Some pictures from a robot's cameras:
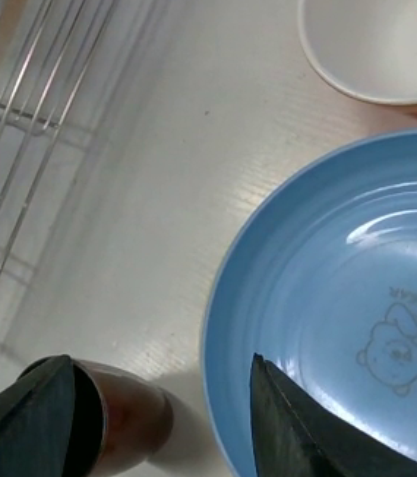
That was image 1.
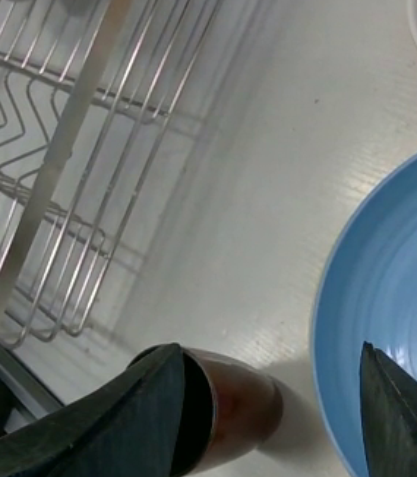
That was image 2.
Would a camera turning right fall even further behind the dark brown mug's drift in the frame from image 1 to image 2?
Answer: No.
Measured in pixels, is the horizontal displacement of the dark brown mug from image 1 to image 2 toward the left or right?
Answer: Right.
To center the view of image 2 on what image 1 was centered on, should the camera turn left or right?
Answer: Right.
